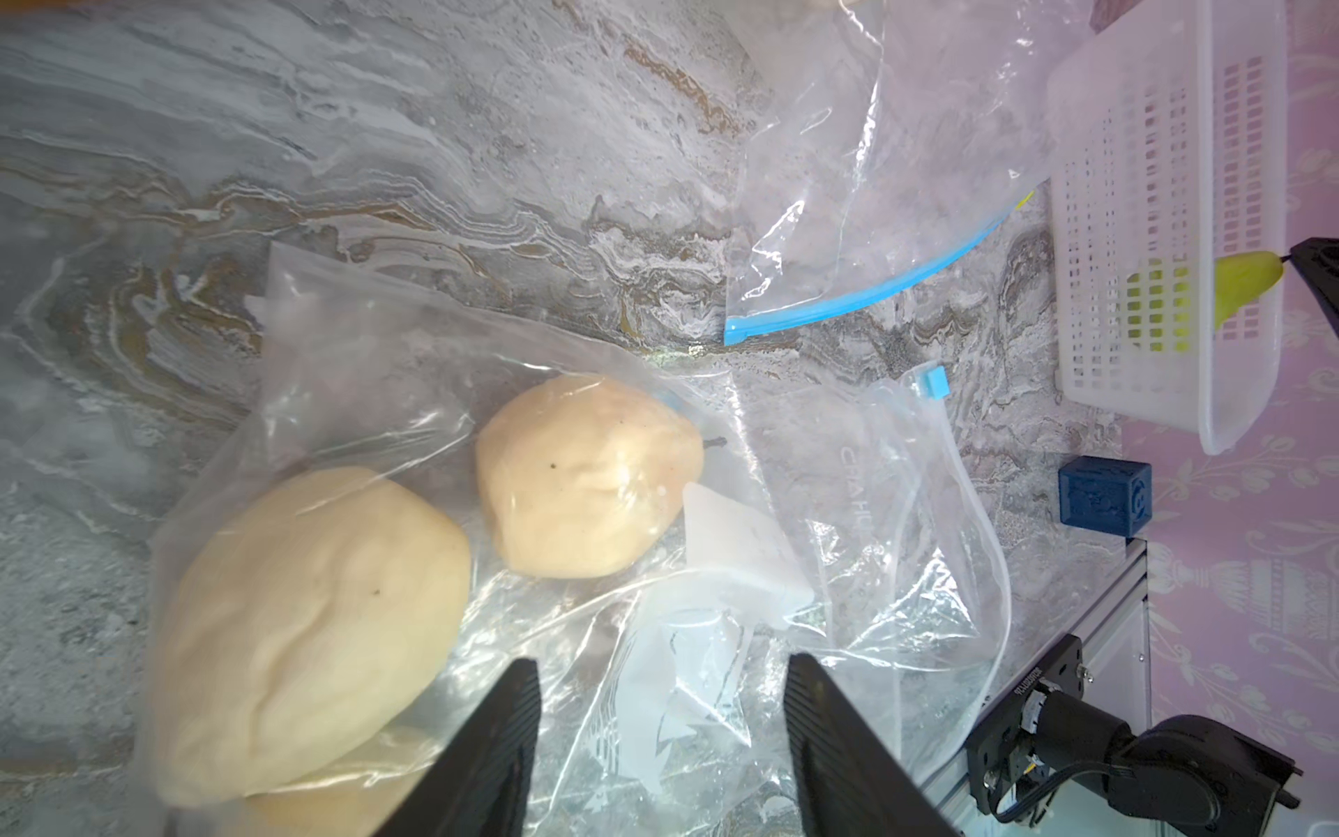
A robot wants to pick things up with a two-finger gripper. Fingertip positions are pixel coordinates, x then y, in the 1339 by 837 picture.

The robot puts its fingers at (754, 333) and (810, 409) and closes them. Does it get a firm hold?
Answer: No

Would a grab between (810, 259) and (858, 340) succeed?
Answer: Yes

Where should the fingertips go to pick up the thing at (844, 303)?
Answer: [[839, 272], [849, 326]]

